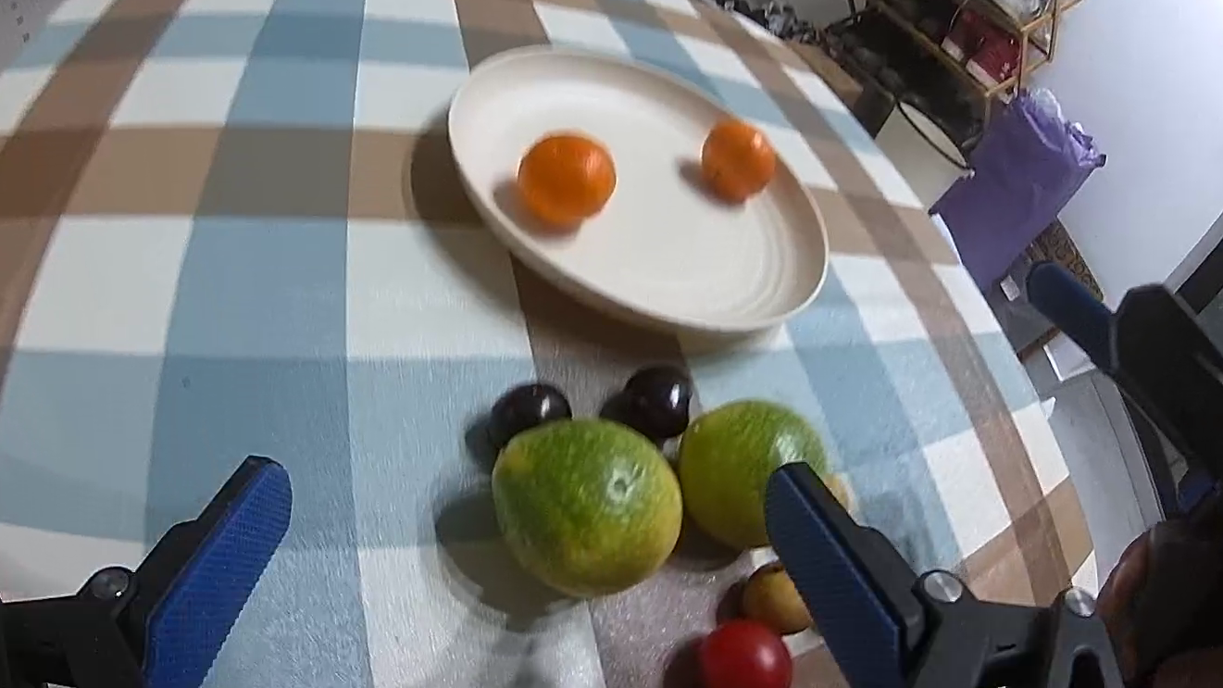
Measure the width of the small orange mandarin at x=566, y=175 from the image. Give it in inches.

1.6

Report the depth value at the dark fruit at x=530, y=405. Give it in inches.

6.5

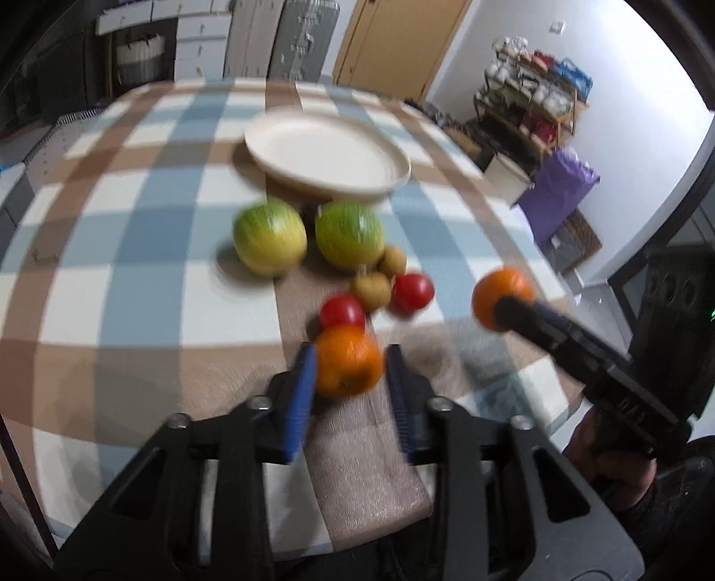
Measure the width of the big green fruit at x=269, y=233 from the image. Give it in inches.

1.8

Report the depth value at the white plate at x=329, y=156. Give it in inches.

12.2

